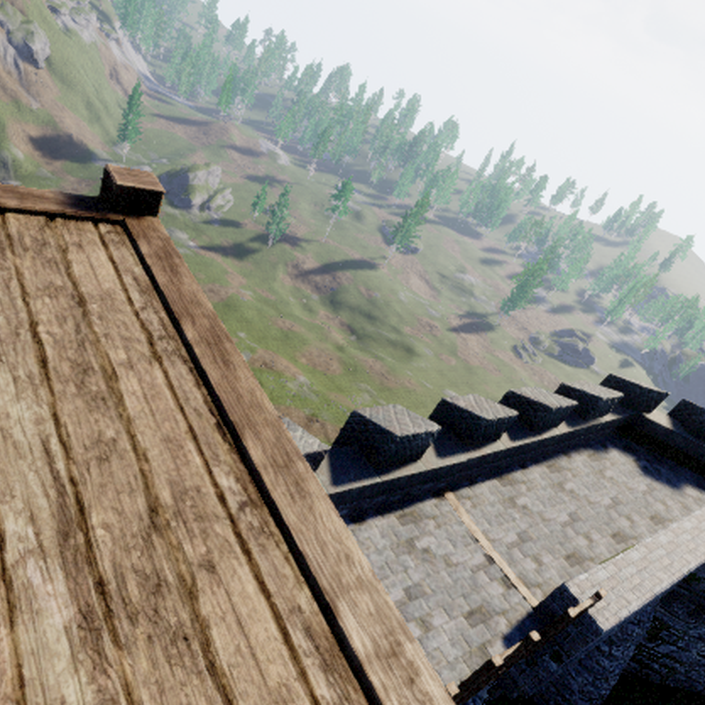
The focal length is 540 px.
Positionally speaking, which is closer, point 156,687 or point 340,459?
point 156,687

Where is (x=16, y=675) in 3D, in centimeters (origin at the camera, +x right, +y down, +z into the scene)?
(-87, 83, 135)

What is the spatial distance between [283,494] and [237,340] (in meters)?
57.5

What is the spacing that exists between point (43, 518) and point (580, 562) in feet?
45.5

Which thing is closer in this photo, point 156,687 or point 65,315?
point 156,687

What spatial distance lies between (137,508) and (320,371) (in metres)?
61.7

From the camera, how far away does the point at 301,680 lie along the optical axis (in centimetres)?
167

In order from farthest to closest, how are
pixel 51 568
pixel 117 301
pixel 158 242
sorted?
pixel 158 242, pixel 117 301, pixel 51 568

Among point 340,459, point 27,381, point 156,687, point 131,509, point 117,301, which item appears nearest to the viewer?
point 156,687

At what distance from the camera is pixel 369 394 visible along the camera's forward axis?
63689mm

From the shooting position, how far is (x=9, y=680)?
4.35ft

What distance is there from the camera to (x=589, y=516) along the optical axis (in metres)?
14.9

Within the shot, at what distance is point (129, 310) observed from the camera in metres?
2.68

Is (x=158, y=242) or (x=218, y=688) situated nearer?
(x=218, y=688)

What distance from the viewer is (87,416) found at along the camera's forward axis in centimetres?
205

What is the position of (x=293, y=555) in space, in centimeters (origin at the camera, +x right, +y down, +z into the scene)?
(-22, 74, 198)

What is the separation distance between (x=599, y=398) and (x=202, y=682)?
54.7ft

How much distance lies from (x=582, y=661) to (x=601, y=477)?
6.24m

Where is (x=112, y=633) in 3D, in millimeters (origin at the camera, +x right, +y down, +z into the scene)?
(-701, 812, 1534)

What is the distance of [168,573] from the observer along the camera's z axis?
1.73m

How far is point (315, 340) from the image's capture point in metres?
69.5

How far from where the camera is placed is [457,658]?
972 cm

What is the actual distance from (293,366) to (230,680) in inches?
2310
